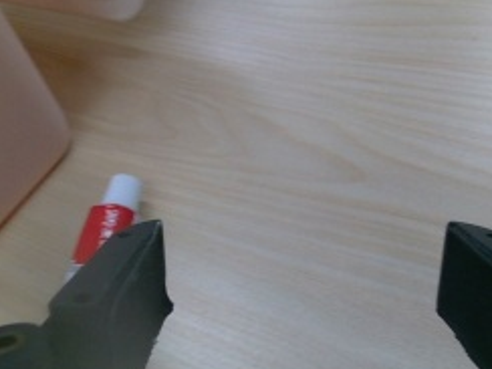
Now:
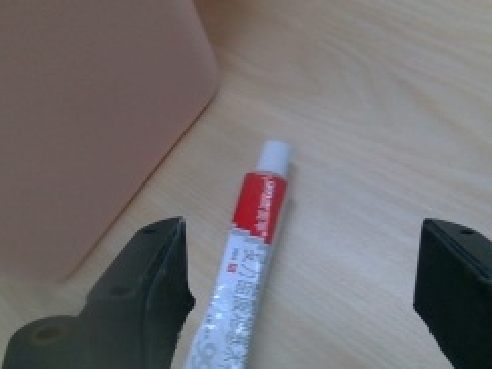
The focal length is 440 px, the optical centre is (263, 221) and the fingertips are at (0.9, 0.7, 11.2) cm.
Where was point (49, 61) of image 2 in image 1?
out of view
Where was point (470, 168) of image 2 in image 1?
[326, 178]
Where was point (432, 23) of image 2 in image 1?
[275, 69]
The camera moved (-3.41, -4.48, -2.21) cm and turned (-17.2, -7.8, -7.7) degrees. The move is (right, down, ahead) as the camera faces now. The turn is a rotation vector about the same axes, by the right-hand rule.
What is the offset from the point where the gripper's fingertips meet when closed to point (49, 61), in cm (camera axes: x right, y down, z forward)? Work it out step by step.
Match in image 1: out of view, so can't triangulate
Estimated depth ≈ 14.1 cm
Right of the camera = (x − centre x) × depth / focal length = (49 − 263) × 14.1 / 440 = -6.9 cm
Down from the camera = (y − centre y) × depth / focal length = (61 − 221) × 14.1 / 440 = -5.1 cm
Offset = (right, down, depth) − fingertips = (-6.9, -5.1, 14.1) − (0.9, 0.7, 11.2) = (-7.8, -5.8, 2.9) cm
Between the fingers? no
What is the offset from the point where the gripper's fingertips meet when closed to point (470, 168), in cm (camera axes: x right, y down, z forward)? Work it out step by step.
Match in image 1: (326, 178)
Lens distortion: small
With the camera's turn undone = (326, 178) rotated by (17.2, 7.8, 7.7) degrees = (412, 47)
Parallax in y = 47 − 168 = -121 px
Pixels from centre = 47 − 221 = -174 px
Depth = (focal length × move down − pixels from centre × move ahead) / parallax = (440 × (-4.48) − (-174) × (-2.21)) / (-121) = (-1971.2 − 384.54) / (-121) = -2355.74 / (-121) = 19.5 cm
Right of the camera = (x − centre x) × depth / focal length = (470 − 263) × 19.5 / 440 = 9.2 cm
Down from the camera = (y − centre y) × depth / focal length = (168 − 221) × 19.5 / 440 = -2.3 cm
Offset = (right, down, depth) − fingertips = (9.2, -2.3, 19.5) − (0.9, 0.7, 11.2) = (8.3, -3.0, 8.3) cm
Between the fingers? no
